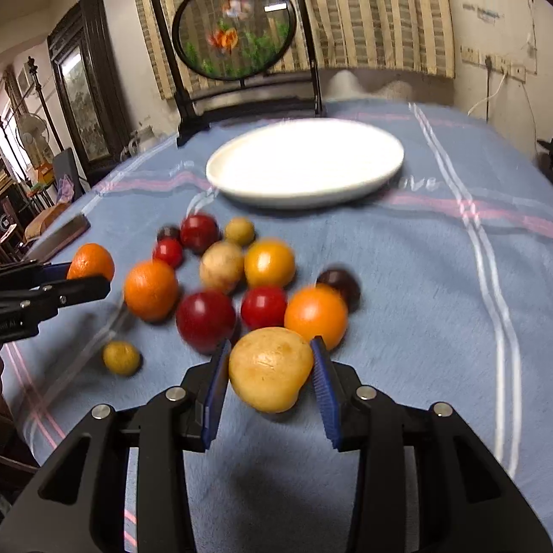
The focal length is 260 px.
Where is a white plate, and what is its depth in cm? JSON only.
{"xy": [305, 159], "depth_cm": 33.7}
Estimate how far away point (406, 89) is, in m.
0.796
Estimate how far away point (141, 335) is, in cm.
18.8
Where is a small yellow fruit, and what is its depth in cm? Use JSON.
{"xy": [121, 357], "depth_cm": 15.7}
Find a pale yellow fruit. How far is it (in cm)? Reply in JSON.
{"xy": [271, 374], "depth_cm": 9.8}
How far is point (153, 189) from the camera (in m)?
0.384
